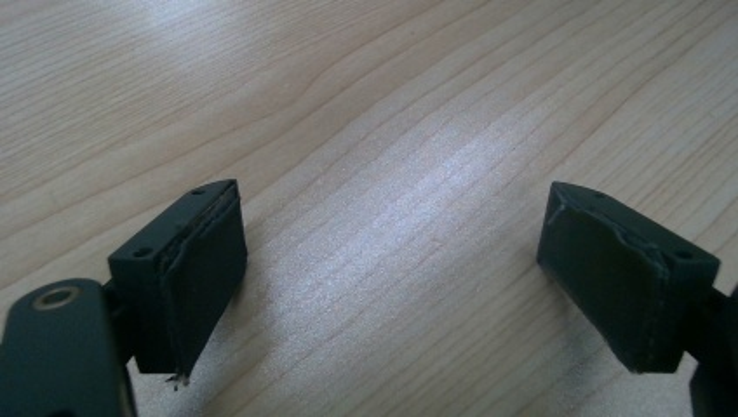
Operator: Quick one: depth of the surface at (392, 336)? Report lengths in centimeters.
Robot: 9.9
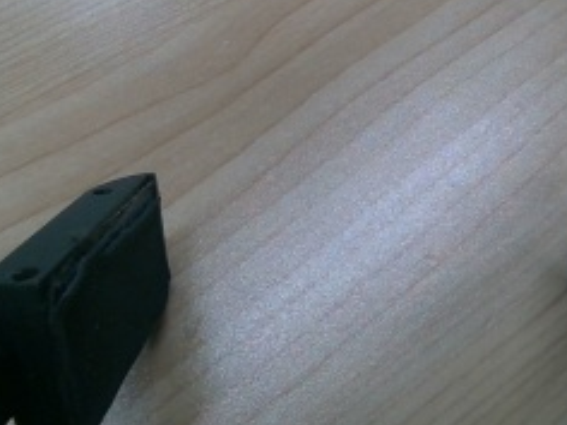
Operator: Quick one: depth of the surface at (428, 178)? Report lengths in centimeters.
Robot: 11.4
